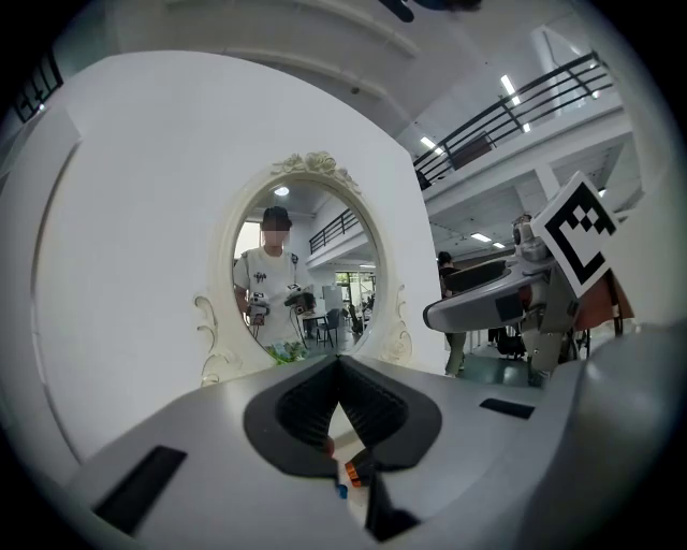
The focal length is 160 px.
Of point (386, 279) and point (217, 280), which lies nearer to the camera?
point (217, 280)
Could you estimate how far point (368, 266) is from the camera? (in millimetres) Just the number.
553
whats closer to the camera point (440, 146) or point (227, 329)
point (227, 329)
camera to point (276, 240) distance pls
(in millimetres) Just the number.
406
Please tell me the depth of point (306, 174) as seen from the camera. (in millimetres) Just the number.
440
